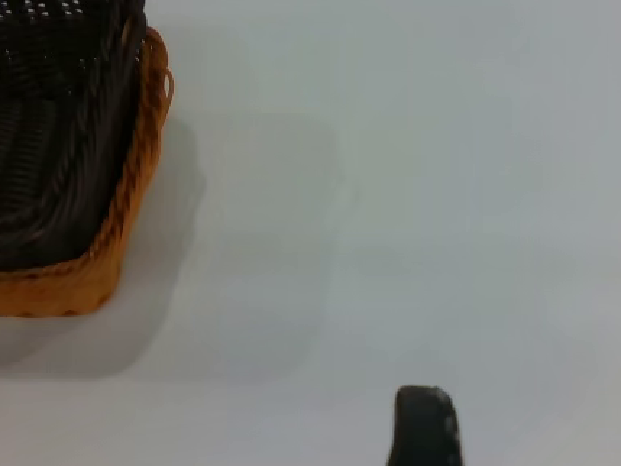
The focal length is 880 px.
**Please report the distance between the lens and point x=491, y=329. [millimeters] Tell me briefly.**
Point x=491, y=329 sits 517 millimeters from the camera.

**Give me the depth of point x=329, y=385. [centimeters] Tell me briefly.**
Point x=329, y=385 sits 50.1 centimeters from the camera.

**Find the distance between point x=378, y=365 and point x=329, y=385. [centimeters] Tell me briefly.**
As the crow flies, point x=378, y=365 to point x=329, y=385 is 3.1 centimeters.

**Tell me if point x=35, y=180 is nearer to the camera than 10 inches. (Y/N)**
N

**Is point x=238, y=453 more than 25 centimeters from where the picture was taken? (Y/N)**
Y

